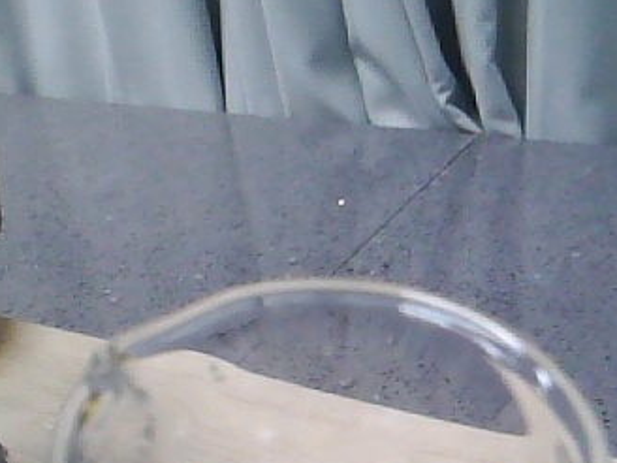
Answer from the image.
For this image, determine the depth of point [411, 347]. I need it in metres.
Its depth is about 0.096 metres.

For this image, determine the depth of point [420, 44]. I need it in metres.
Its depth is about 0.584 metres.

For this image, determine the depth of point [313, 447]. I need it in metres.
Its depth is about 0.108 metres.

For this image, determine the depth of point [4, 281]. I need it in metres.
Its depth is about 0.451 metres.

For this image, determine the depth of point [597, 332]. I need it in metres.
Its depth is about 0.366 metres.

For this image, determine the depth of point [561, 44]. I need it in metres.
Its depth is about 0.553 metres.

